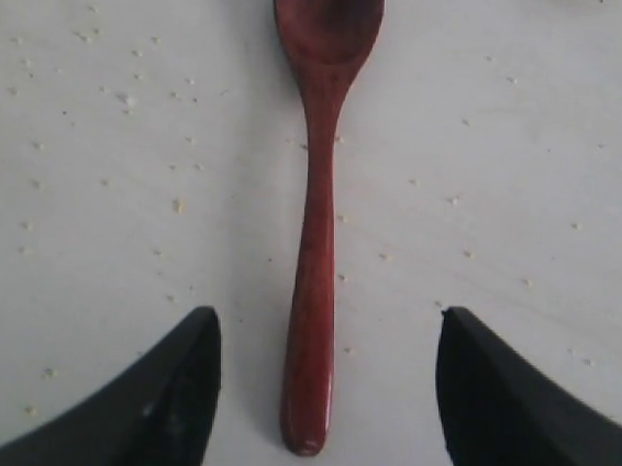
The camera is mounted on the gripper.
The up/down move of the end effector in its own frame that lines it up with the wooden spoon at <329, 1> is 71 mm up.
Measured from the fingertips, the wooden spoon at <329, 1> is 135 mm away.
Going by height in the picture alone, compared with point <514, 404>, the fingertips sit higher.
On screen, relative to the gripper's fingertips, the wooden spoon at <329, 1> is higher.
